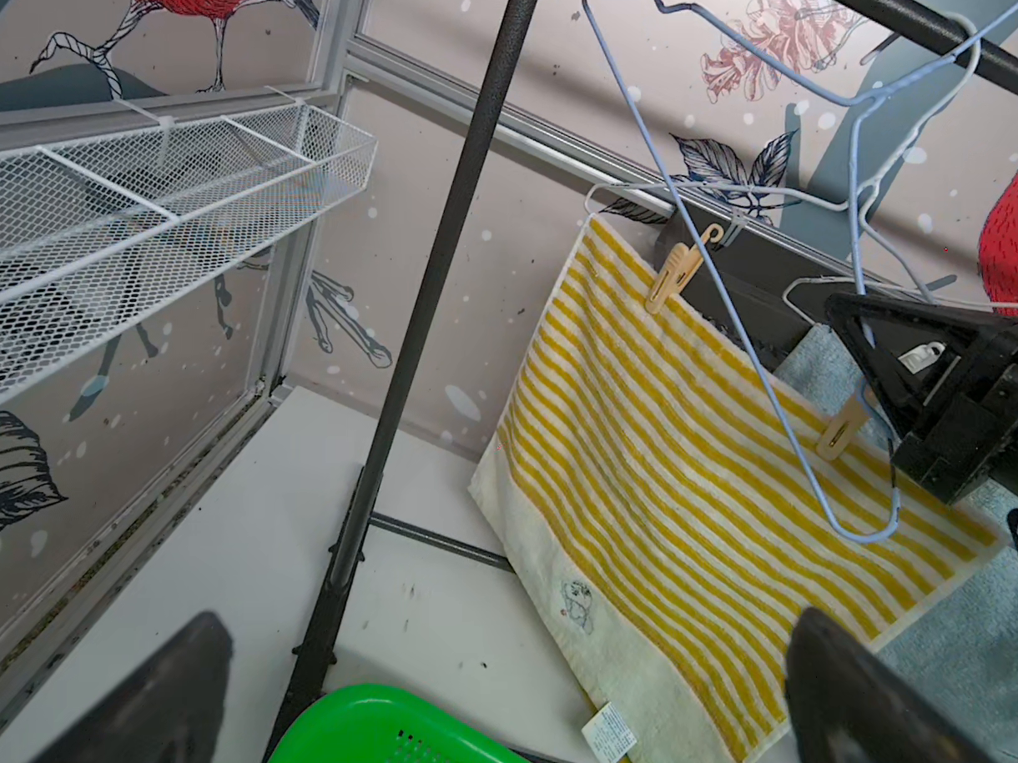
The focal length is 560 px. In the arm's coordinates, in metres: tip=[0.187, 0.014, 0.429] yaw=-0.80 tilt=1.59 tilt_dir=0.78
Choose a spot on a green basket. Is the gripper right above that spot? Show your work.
Green basket: at (426, 746)
Going straight down, the gripper lands: below the picture
Error right in the picture ≈ 0.080 m
Error up in the picture ≈ 0.169 m
Picture right, in the arm's axes = (cos(yaw), sin(yaw)) = (cos(-0.80), sin(-0.80)) = (0.697, -0.717)
Picture up, in the arm's axes = (-sin(yaw), cos(yaw)) = (0.717, 0.697)
Move = error right * picture right + error up * picture up = 0.080 * (0.697, -0.717) + 0.169 * (0.717, 0.697) = (0.177, 0.060) m
New position = tip + move = (0.187, 0.014) + (0.177, 0.060) = (0.364, 0.074) m
Distance to move = sqrt(0.177^2 + 0.060^2) = 0.187 m
Lined up (within 0.02 m)? 0.187 >= 0.02, so no
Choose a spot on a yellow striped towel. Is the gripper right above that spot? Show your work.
Yellow striped towel: at (703, 484)
Going straight down, the gripper lands: below the picture
Error right in the picture ≈ 0.213 m
Error up in the picture ≈ 0.261 m
Picture right, in the arm's axes = (cos(yaw), sin(yaw)) = (cos(-0.80), sin(-0.80)) = (0.697, -0.717)
Picture up, in the arm's axes = (-sin(yaw), cos(yaw)) = (0.717, 0.697)
Move = error right * picture right + error up * picture up = 0.213 * (0.697, -0.717) + 0.261 * (0.717, 0.697) = (0.336, 0.029) m
New position = tip + move = (0.187, 0.014) + (0.336, 0.029) = (0.523, 0.043) m
Distance to move = sqrt(0.336^2 + 0.029^2) = 0.337 m
Lined up (within 0.02 m)? 0.337 >= 0.02, so no
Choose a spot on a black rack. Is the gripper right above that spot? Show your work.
Black rack: at (453, 217)
Going straight down, the gripper lands: below the picture
Error right in the picture ≈ -0.023 m
Error up in the picture ≈ 0.297 m
Picture right, in the arm's axes = (cos(yaw), sin(yaw)) = (cos(-0.80), sin(-0.80)) = (0.697, -0.717)
Picture up, in the arm's axes = (-sin(yaw), cos(yaw)) = (0.717, 0.697)
Move = error right * picture right + error up * picture up = -0.023 * (0.697, -0.717) + 0.297 * (0.717, 0.697) = (0.197, 0.223) m
New position = tip + move = (0.187, 0.014) + (0.197, 0.223) = (0.384, 0.237) m
Distance to move = sqrt(0.197^2 + 0.223^2) = 0.298 m
Lined up (within 0.02 m)? 0.298 >= 0.02, so no
